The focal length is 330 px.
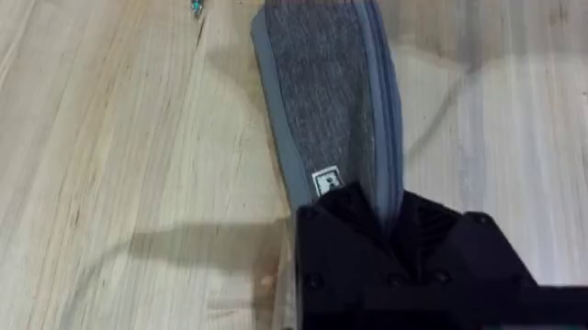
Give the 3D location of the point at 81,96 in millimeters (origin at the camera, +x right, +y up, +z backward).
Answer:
(-163, 56, -260)

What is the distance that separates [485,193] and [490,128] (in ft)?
0.19

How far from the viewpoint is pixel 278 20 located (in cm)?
22.6

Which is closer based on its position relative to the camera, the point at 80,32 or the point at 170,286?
the point at 170,286

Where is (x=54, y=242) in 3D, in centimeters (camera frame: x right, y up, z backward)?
(-16.4, -5.1, -23.1)

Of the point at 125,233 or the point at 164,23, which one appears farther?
the point at 164,23

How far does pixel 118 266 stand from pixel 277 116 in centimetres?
15.1

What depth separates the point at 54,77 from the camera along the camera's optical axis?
0.26 metres

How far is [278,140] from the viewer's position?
0.750 ft

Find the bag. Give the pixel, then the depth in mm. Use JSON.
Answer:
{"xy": [327, 101], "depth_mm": 202}

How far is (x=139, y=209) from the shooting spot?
24.2 cm

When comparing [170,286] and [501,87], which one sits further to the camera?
[501,87]

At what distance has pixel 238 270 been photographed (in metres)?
0.24

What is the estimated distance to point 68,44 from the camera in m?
0.27

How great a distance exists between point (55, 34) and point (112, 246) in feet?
0.59

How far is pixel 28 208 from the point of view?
0.23m

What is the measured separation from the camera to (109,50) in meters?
0.27

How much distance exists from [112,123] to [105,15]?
9.9 cm
